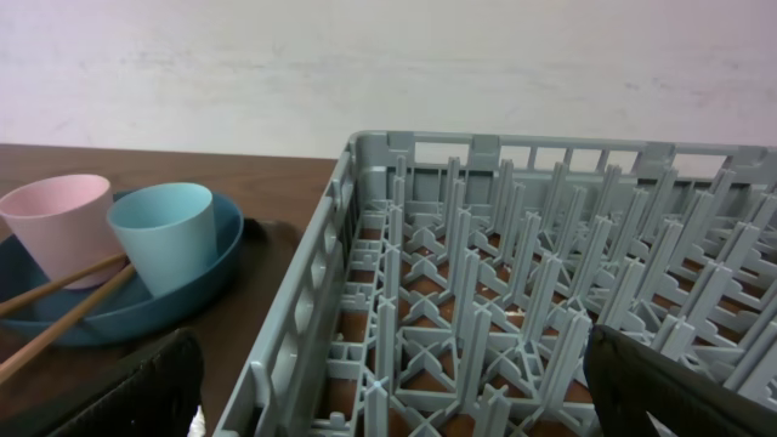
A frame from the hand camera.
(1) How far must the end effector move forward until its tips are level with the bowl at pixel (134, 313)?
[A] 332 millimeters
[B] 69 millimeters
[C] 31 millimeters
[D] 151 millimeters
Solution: [D]
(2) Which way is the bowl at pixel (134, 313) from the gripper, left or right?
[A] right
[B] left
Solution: [B]
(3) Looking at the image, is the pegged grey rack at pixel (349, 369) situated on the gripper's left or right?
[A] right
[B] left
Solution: [B]
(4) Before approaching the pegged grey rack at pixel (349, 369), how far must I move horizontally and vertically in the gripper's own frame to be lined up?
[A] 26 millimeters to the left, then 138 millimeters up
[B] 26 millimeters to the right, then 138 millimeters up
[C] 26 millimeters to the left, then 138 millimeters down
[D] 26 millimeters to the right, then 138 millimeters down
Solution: [C]
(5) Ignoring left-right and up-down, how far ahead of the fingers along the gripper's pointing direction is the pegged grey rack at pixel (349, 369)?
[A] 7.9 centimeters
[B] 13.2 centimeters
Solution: [B]
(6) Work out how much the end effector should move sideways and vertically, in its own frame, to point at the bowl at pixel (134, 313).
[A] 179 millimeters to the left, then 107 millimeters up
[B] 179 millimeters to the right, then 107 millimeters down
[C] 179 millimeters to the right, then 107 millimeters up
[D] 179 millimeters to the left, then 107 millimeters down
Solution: [D]
